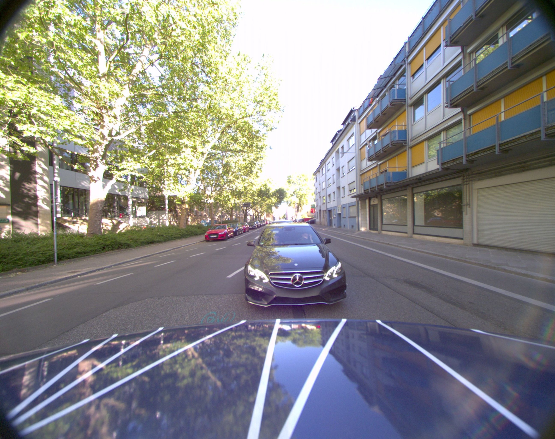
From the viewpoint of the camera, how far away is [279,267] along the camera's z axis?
3.32 m

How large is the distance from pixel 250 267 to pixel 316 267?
119 centimetres

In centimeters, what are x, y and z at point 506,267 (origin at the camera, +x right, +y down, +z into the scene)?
(697, 141, 596)

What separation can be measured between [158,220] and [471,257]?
153 ft

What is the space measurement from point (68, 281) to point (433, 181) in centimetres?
1647

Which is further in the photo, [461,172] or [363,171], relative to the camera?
[363,171]

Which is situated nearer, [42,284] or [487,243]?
[42,284]

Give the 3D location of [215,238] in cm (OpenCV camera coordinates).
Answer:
(-514, 138, 1592)

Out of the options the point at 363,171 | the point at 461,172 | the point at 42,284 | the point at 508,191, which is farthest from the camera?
the point at 363,171

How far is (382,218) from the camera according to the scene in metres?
16.8

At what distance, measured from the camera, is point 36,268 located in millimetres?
6942

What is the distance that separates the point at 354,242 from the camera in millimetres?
13704

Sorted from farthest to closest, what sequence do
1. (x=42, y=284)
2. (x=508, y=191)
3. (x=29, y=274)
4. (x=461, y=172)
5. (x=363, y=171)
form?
(x=363, y=171), (x=461, y=172), (x=508, y=191), (x=29, y=274), (x=42, y=284)

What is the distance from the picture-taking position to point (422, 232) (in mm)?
12049

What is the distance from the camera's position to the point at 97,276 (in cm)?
681

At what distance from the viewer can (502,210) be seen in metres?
7.68

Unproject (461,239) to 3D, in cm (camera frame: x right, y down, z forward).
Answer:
(890, 86, 950)

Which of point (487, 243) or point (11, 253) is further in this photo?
point (487, 243)

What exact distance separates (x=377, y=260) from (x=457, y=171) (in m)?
5.64

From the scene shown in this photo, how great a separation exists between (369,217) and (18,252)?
21882 millimetres

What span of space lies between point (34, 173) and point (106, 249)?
9913mm

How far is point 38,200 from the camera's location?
44.3ft

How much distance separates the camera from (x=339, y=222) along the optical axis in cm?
3010
